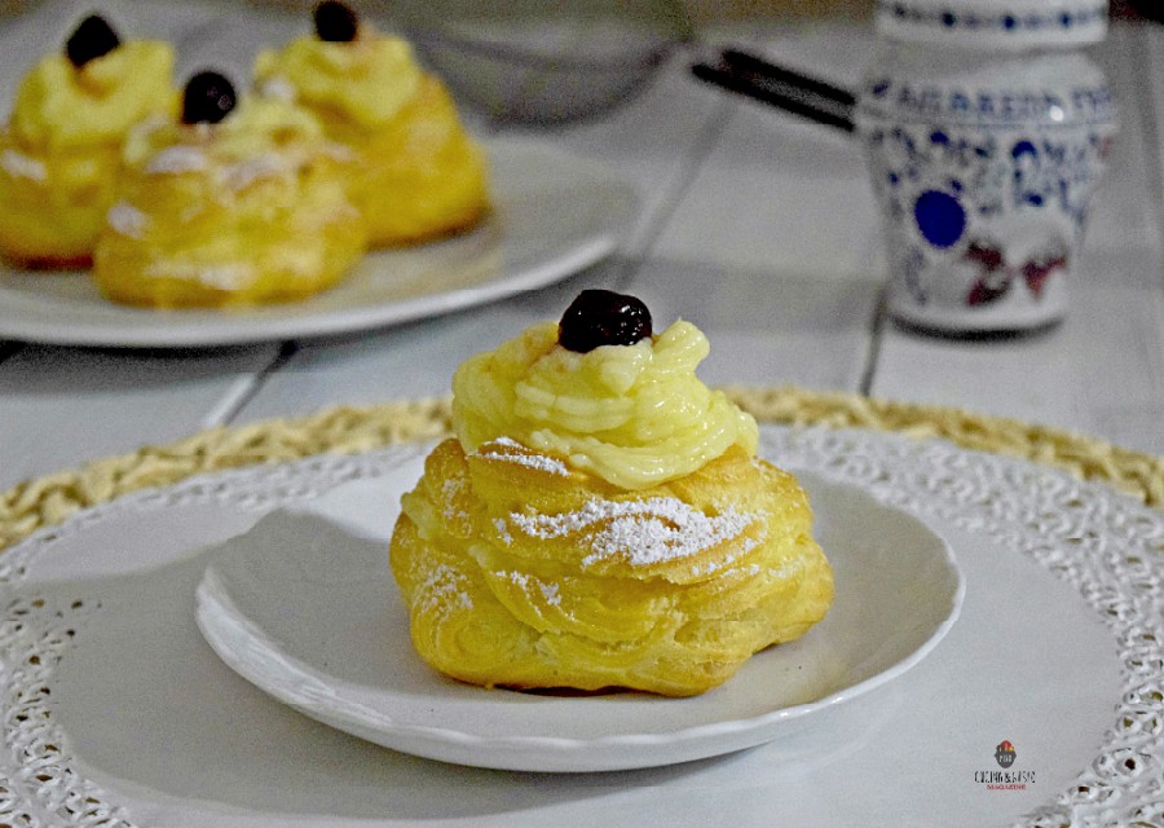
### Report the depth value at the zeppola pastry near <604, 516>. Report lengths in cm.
Roughly 44.1 cm

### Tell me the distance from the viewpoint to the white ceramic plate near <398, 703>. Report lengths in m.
Roughly 0.434 m

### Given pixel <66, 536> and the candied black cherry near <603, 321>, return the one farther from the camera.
Pixel <66, 536>

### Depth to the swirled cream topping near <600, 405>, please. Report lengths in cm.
Roughly 44.3 cm

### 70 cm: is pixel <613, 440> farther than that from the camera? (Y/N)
N

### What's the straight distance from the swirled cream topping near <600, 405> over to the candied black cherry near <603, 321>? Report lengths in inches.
Roughly 0.7 in

